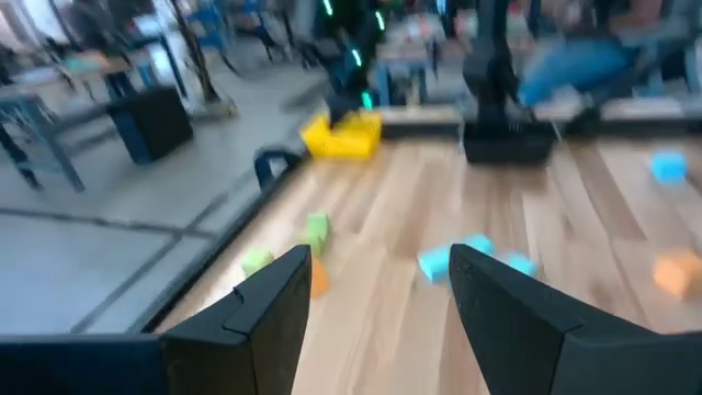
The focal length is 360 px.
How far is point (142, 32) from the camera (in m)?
3.561
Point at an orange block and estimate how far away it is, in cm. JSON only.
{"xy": [678, 264], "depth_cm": 34.7}
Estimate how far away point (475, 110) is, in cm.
70.0
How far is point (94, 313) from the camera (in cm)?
167.4
